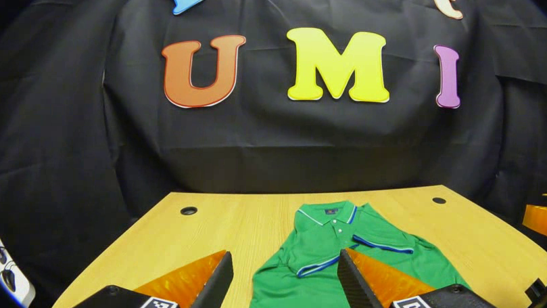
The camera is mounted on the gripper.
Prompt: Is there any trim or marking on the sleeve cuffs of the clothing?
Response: Yes, the cuffs are edged with white and blue stripes.

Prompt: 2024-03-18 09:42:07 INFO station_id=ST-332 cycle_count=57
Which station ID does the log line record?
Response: The log line records the station ID as ST-332.

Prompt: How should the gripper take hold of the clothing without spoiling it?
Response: Pinch the fabric gently and avoid tugging.

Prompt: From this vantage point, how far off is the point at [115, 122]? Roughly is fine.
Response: 0.65 m.

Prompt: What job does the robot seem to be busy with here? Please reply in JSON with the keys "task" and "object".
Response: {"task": "folding or arranging a garment", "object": "shirt"}

